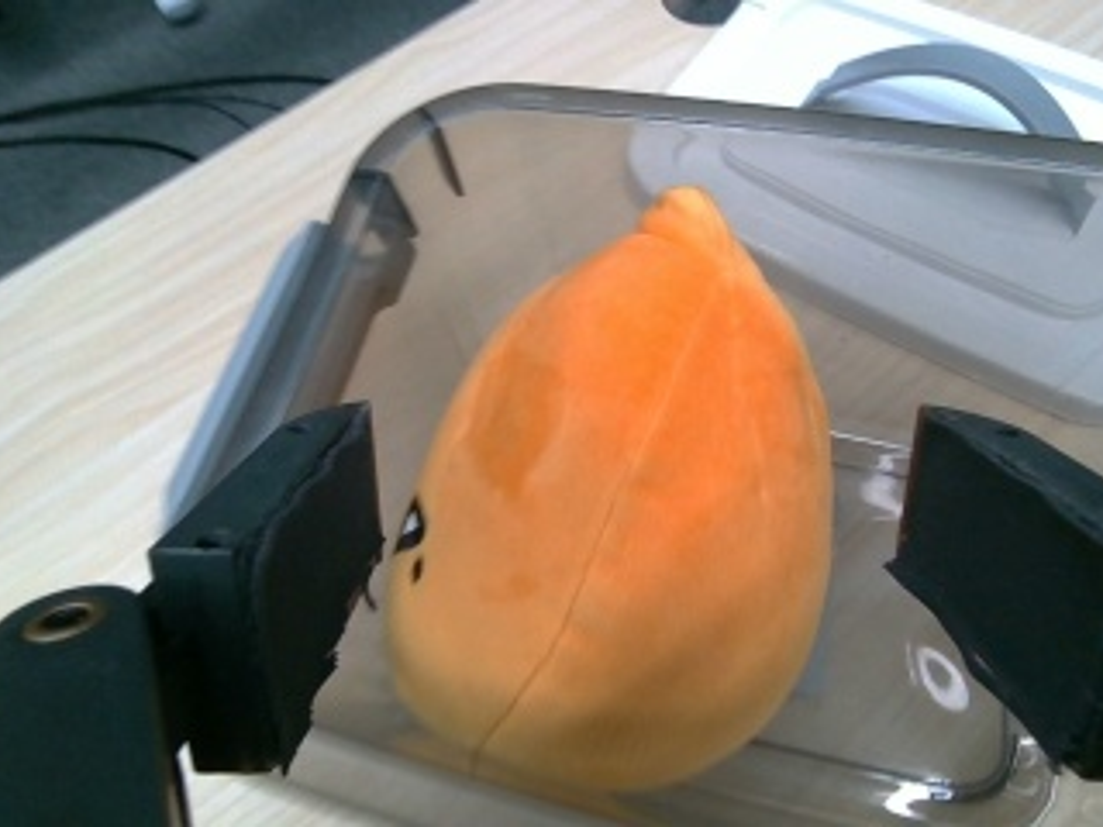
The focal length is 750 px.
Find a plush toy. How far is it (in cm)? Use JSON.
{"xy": [622, 518], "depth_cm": 14.2}
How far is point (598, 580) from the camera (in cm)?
13.8
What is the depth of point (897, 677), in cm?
24.2
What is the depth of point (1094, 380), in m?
0.28
